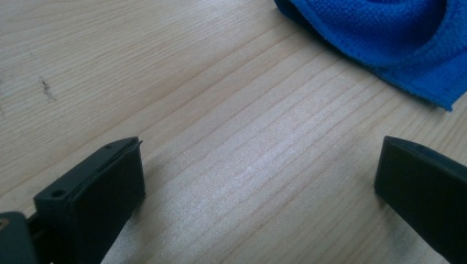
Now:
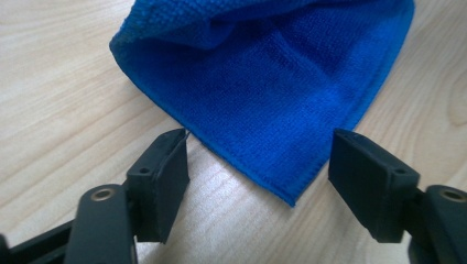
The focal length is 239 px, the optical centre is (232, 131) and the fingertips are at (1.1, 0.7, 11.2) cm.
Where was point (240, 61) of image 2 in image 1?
out of view
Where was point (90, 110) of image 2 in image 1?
[246, 31]
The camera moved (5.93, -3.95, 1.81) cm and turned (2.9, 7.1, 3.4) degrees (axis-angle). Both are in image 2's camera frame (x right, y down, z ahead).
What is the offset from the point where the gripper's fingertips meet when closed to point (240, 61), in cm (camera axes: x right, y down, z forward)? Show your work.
Same point in image 1: out of view, so can't triangulate
Depth by eye ≈ 12.2 cm
Right of the camera = (x - centre x) * depth / focal length = (240 - 232) * 12.2 / 239 = 0.4 cm
Down from the camera = (y - centre y) * depth / focal length = (61 - 131) * 12.2 / 239 = -3.6 cm
From the fingertips = (right, down, depth) - fingertips = (0.4, -3.6, 12.2) - (1.1, 0.7, 11.2) = (-0.7, -4.3, 1.0) cm
If I closed now, would that point be between the fingertips? no
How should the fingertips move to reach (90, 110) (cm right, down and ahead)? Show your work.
Same point in image 1: (246, 31)
Lens distortion: small
Corrected for the turn = (246, 31) rotated by (-2.9, -7.1, -3.4) degrees = (211, 45)
Parallax in x = 211 - 90 = 121 px
Pixels from centre = 211 - 232 = -21 px
Depth = (focal length * move right - pixels from centre * move ahead) / parallax = (239 * 5.93 - (-21) * 1.81) / 121 = (1417.27 - (-38.01)) / 121 = 1455.28 / 121 = 12.0 cm
Right of the camera = (x - centre x) * depth / focal length = (90 - 232) * 12.0 / 239 = -7.1 cm
Down from the camera = (y - centre y) * depth / focal length = (110 - 131) * 12.0 / 239 = -1.1 cm
From the fingertips = (right, down, depth) - fingertips = (-7.1, -1.1, 12.0) - (1.1, 0.7, 11.2) = (-8.2, -1.8, 0.8) cm
If I closed now, would that point be between the fingertips? no
